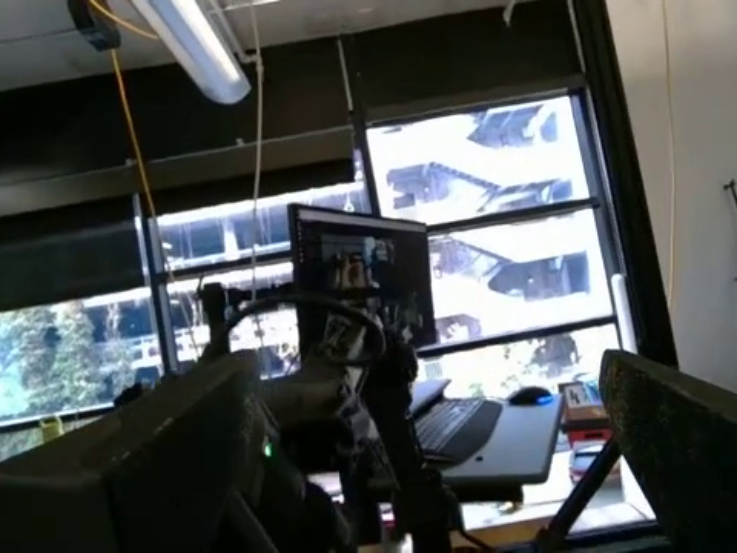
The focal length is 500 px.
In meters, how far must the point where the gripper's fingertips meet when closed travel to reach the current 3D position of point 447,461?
0.99

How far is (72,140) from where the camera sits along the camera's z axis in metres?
3.53

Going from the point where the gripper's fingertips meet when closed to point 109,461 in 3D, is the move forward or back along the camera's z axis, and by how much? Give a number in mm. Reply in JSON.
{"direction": "back", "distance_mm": 48}

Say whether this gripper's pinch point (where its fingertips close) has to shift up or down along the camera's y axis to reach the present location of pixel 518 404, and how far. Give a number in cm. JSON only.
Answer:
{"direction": "down", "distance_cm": 34.1}

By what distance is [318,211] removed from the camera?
1.07 m

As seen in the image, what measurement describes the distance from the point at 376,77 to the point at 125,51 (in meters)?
1.70

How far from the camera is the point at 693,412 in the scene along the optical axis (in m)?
0.08

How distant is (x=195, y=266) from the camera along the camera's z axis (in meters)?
3.55

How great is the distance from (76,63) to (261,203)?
1.55 meters

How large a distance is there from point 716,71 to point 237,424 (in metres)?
4.24

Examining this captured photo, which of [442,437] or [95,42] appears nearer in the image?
[442,437]

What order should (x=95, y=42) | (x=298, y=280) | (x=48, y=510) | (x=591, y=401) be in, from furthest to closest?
1. (x=591, y=401)
2. (x=95, y=42)
3. (x=298, y=280)
4. (x=48, y=510)

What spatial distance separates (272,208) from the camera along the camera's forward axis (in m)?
3.56

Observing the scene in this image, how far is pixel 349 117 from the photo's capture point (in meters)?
3.54

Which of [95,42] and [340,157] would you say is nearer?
[95,42]

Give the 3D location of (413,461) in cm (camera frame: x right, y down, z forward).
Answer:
(5.9, 23.9, 63.7)

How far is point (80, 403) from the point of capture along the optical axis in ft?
11.54

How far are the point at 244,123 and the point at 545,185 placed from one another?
7.224ft

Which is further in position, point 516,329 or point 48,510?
point 516,329

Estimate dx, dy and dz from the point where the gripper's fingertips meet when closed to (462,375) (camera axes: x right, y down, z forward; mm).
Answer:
(666, 691, 3434)

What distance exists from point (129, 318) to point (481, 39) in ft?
10.51

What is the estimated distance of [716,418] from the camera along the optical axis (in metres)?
0.07

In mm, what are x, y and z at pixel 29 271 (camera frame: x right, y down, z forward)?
(-2395, -37, 3547)

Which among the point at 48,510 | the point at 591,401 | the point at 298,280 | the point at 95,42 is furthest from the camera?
the point at 591,401

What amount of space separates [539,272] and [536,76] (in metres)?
1.41

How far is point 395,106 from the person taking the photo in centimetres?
354.0

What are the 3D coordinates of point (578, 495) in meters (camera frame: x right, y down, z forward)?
(0.292, 0.305, 0.678)
